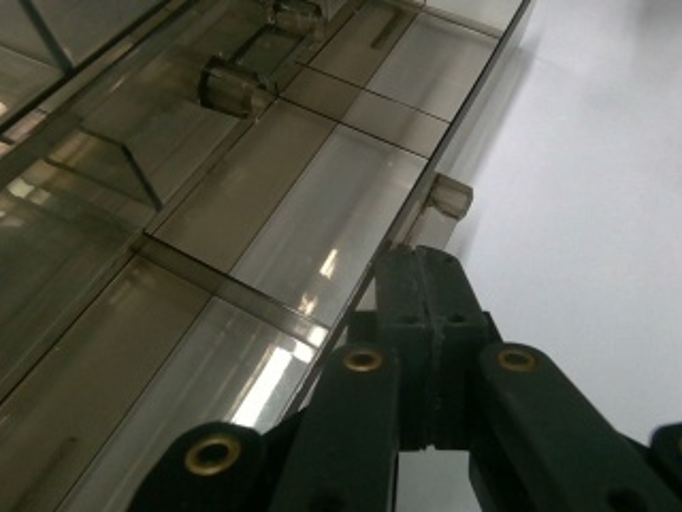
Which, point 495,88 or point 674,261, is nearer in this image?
point 674,261

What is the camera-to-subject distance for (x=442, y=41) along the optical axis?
0.183 metres

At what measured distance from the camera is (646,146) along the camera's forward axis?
15.7 centimetres

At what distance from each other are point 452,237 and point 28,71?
104 millimetres

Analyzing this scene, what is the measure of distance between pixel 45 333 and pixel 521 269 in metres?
0.115

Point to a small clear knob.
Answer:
(448, 197)

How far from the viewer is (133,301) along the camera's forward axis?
124 millimetres

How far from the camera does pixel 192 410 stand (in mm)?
110

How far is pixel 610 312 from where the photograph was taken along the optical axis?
0.125 metres

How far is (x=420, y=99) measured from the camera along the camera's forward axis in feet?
0.543

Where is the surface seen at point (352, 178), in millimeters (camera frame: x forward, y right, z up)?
(147, 4, 25)

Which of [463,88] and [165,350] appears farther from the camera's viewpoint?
[463,88]

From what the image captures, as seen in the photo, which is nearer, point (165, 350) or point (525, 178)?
point (165, 350)

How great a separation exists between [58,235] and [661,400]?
139 millimetres

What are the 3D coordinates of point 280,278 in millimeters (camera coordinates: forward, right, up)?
(128, -16, -6)

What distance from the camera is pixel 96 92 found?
0.071 metres

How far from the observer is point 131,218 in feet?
0.286
